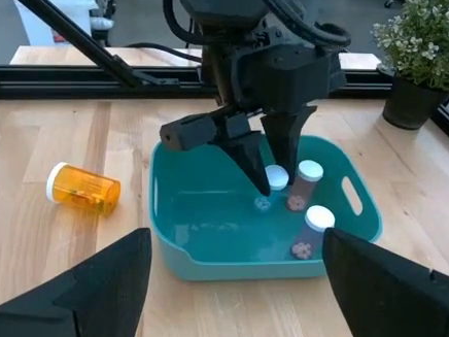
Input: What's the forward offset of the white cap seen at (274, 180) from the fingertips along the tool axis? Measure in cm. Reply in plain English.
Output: The fingertips would come level with the white cap seen at (274, 180) after a forward move of 21.0 centimetres.
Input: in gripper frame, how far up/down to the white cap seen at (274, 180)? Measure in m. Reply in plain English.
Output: The up/down move of the end effector in its own frame that lines it up with the white cap seen at (274, 180) is 0.057 metres down.
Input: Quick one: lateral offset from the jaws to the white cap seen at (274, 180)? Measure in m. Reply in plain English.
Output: The left-right offset of the white cap seen at (274, 180) with respect to the end effector is 0.057 metres right.
